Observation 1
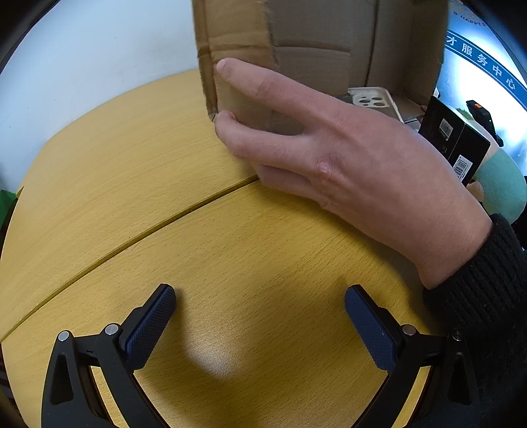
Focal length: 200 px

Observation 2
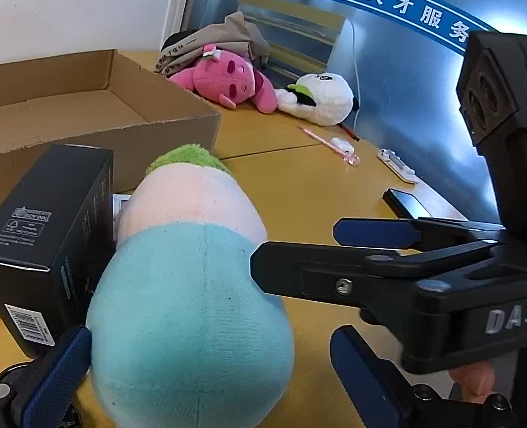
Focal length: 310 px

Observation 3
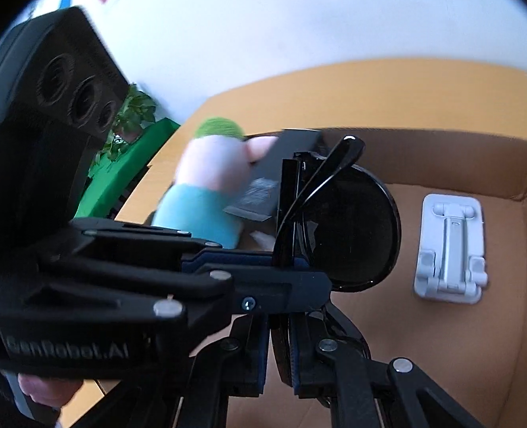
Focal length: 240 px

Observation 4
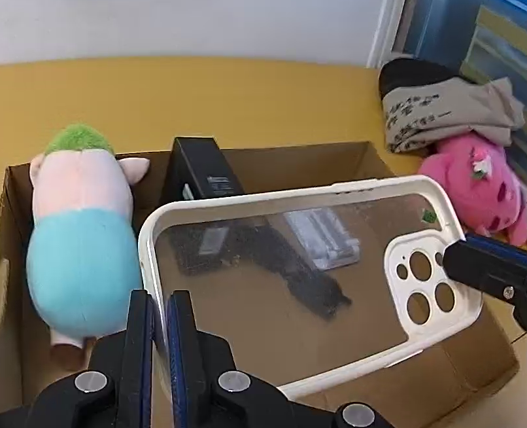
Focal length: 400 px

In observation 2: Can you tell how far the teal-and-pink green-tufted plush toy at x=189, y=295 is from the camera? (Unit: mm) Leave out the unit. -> 96
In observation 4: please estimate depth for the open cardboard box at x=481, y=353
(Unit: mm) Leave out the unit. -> 367
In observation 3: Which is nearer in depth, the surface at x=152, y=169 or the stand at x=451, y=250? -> stand at x=451, y=250
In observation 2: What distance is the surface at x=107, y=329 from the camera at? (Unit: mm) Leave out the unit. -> 88
